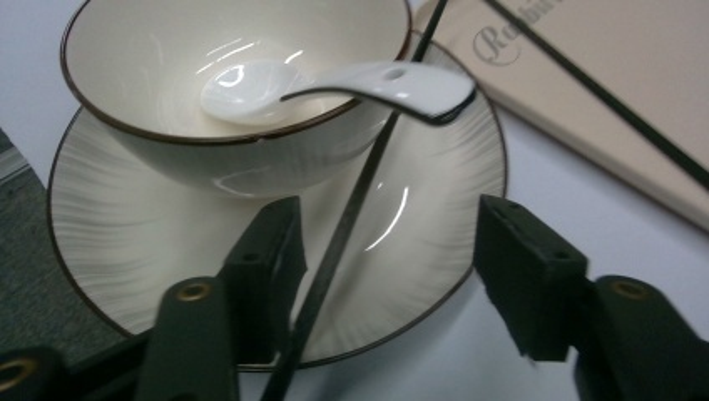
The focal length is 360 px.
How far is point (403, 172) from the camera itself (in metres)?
0.173

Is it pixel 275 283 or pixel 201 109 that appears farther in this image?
pixel 201 109

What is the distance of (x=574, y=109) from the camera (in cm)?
20.2

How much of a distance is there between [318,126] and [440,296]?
2.78 inches

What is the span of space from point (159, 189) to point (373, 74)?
121 mm

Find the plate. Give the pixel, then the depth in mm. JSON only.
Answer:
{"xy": [109, 243], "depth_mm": 146}

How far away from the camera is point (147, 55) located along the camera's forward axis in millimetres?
148

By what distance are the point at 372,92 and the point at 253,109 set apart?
8.6 cm

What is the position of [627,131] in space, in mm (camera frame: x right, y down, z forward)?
(148, -38, 195)

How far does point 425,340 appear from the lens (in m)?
0.141

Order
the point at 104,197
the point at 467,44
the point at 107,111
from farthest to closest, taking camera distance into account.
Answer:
the point at 467,44 > the point at 104,197 > the point at 107,111

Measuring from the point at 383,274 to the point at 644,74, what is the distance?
20.7cm

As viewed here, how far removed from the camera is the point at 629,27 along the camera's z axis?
0.239 m

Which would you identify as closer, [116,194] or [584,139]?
[116,194]

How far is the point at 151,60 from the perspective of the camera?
0.149 meters

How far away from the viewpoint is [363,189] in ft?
0.556

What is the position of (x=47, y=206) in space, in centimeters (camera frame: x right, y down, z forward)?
(-11.7, 0.2, 13.7)

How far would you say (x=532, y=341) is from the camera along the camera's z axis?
76 mm
